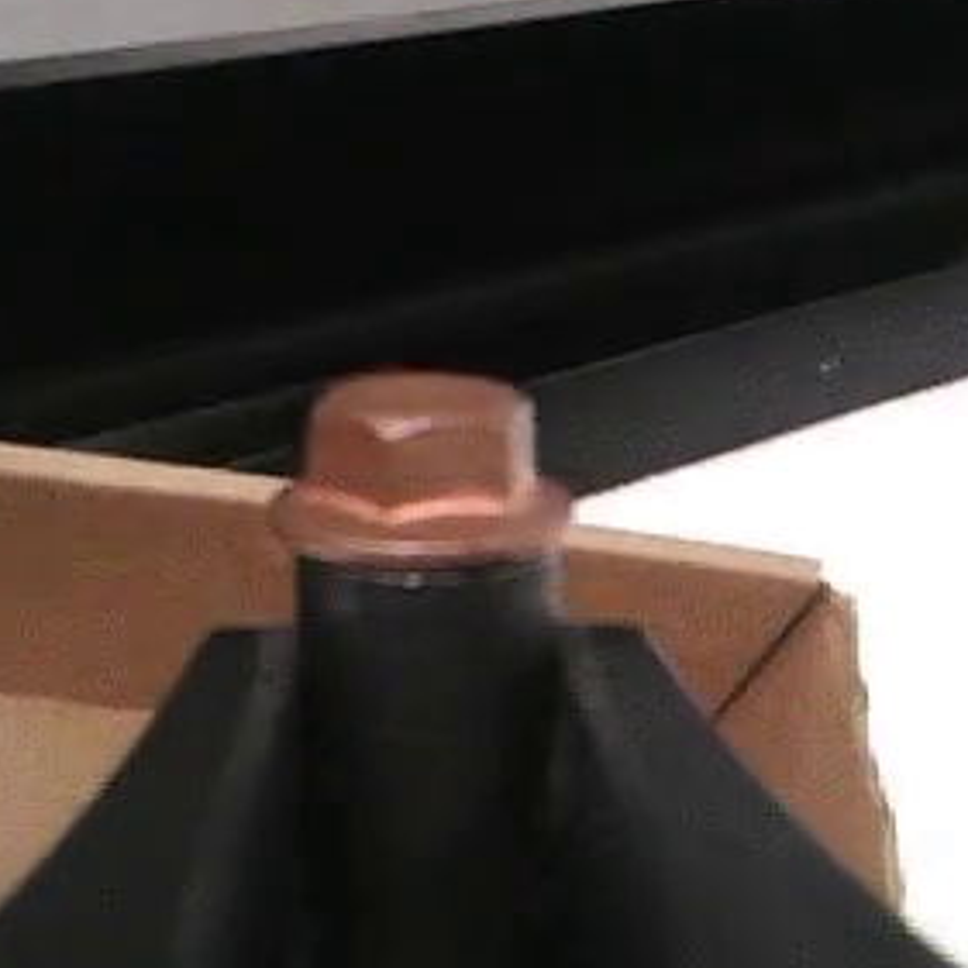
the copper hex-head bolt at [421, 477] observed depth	10.5cm
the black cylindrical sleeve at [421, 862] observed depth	10.5cm
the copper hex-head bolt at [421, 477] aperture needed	1.5cm
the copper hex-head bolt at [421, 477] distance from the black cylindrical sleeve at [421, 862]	2.4cm
